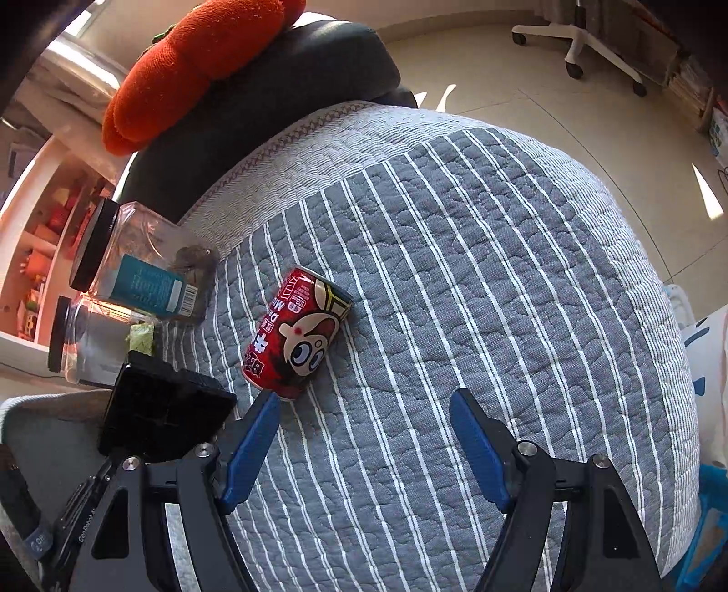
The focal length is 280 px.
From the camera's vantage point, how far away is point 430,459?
168mm

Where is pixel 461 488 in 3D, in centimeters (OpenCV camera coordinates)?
(6.4, 11.2, 15.5)

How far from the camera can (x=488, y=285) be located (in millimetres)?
182

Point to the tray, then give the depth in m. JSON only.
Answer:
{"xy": [164, 410], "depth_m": 0.178}

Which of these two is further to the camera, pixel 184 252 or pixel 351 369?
pixel 184 252

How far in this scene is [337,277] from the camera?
8.88 inches

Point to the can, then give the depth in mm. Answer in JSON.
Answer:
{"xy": [296, 332], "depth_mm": 175}

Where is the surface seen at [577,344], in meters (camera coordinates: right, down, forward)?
(0.142, 0.016, 0.149)

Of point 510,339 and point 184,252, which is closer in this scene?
point 510,339

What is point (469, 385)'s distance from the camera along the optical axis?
0.171 m

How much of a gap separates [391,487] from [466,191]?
0.231m

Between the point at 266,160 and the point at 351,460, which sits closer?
the point at 351,460

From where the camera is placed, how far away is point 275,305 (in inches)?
7.04

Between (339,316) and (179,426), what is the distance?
178mm

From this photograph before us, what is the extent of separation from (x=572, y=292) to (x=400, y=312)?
12.8 centimetres

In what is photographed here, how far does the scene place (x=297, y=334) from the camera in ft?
0.576

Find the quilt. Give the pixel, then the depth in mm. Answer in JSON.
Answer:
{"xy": [455, 227], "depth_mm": 199}

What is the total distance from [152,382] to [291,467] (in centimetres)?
12.9

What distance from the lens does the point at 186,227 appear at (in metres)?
0.327

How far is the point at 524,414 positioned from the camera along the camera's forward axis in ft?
0.506
